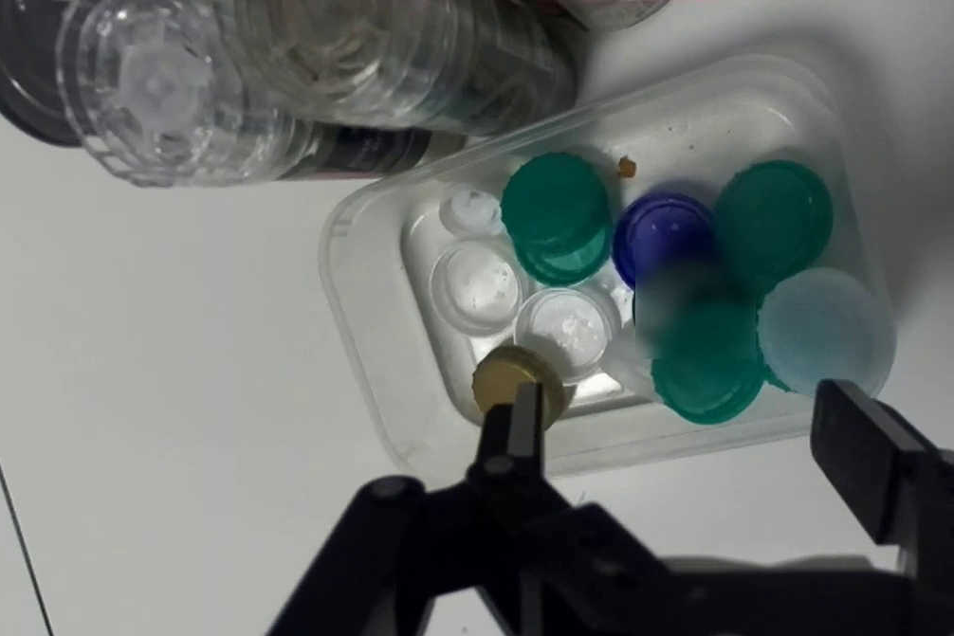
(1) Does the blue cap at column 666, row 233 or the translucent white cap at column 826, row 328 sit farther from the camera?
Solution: the blue cap
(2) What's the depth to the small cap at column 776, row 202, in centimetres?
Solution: 21.9 cm
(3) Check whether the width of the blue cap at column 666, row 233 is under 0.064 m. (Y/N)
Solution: Y
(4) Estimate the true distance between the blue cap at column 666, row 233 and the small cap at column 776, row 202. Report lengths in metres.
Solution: 0.038 m
